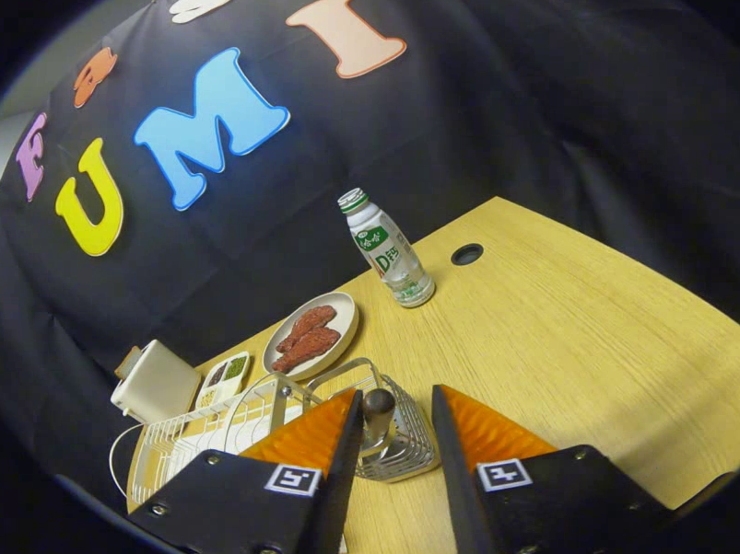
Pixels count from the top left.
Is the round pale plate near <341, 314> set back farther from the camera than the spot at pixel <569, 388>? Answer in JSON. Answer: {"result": true}
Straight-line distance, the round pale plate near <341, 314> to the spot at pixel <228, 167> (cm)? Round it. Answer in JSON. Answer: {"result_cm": 41}
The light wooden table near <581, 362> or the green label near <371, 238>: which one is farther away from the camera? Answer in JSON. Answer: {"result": "green label"}
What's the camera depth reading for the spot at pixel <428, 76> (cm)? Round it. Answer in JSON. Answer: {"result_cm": 47}
